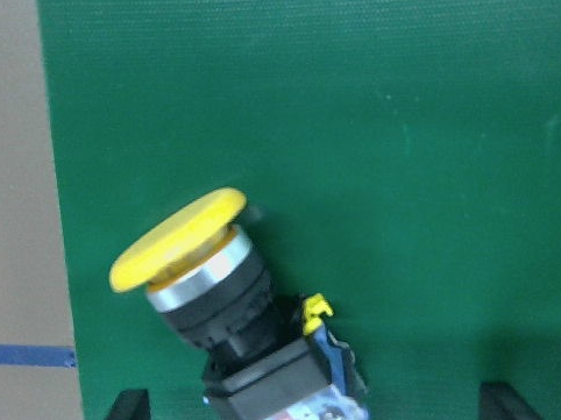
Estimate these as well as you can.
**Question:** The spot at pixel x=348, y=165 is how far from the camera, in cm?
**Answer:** ~14.2 cm.

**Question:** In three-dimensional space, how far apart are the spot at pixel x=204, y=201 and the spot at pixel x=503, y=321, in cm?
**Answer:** ~8.5 cm.

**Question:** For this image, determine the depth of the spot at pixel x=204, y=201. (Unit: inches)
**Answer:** ~5.5 in.

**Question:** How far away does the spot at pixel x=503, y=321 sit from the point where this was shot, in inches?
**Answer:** ~5.7 in.

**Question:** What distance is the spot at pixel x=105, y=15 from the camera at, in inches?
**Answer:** ~5.5 in.

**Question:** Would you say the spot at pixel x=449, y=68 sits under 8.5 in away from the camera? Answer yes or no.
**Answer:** Yes.

